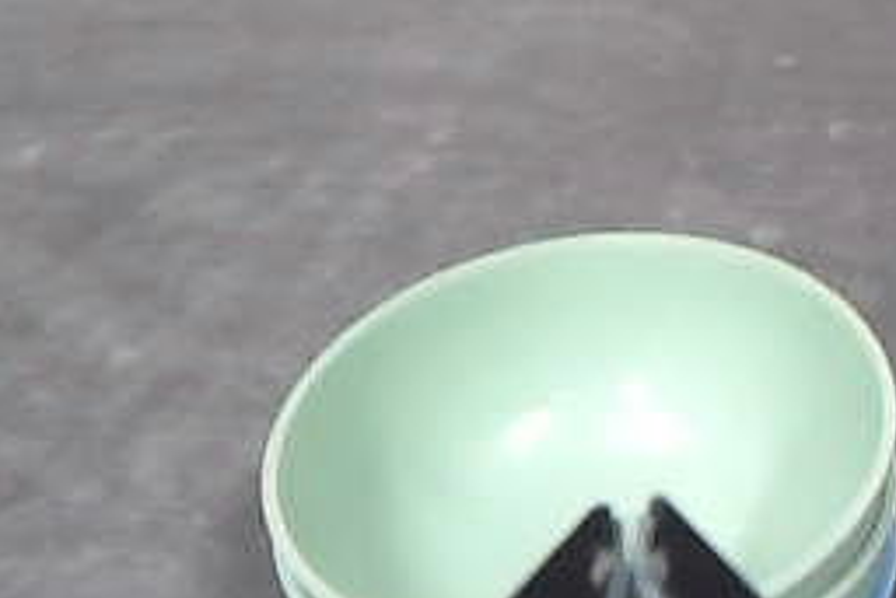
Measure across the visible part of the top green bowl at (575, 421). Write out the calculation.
Physical size ≈ 13.2 cm
Opposite edges: (263, 485), (893, 389)
Apparent size = √((893 − 263)² + (485 − 389)²) = 637 px
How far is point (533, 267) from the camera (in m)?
0.387
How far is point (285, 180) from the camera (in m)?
0.632
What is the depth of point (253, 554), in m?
0.441
